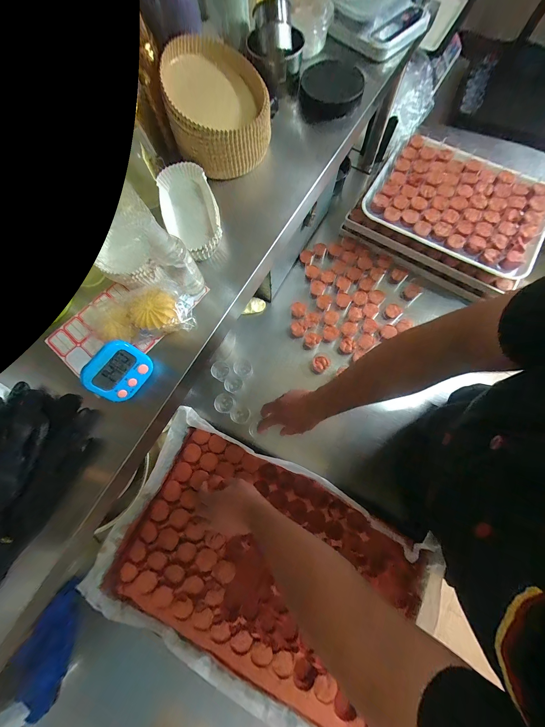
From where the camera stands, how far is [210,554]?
0.539 meters

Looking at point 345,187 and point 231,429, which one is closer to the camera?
point 231,429

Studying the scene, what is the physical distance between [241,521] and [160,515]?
0.678 ft

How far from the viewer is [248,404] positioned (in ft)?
2.152

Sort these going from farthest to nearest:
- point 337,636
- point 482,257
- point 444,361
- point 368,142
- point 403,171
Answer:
point 368,142, point 403,171, point 482,257, point 444,361, point 337,636

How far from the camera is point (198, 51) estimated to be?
36.2 centimetres

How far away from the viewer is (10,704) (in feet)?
1.573

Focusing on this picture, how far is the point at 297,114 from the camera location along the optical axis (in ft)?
1.612

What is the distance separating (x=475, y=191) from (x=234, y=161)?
62.9 centimetres

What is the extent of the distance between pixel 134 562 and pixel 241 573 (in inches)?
8.84

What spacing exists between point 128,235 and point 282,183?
18.14 inches

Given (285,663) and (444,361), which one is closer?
(444,361)

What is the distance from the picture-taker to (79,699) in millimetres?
696

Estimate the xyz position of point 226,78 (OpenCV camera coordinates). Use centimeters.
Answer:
(-7.0, -42.9, 38.4)

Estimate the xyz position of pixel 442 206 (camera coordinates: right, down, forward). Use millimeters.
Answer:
(420, -388, 631)

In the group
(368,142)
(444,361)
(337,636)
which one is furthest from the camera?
(368,142)

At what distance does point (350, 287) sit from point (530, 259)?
0.386m

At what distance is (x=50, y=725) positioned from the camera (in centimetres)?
62.4

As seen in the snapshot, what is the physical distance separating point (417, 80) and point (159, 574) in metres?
1.441

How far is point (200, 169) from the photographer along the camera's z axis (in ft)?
1.264

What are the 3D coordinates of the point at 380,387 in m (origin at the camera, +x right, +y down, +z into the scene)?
(0.182, 0.040, 0.430)

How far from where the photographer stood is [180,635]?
0.498 metres

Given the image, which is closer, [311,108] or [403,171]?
[311,108]
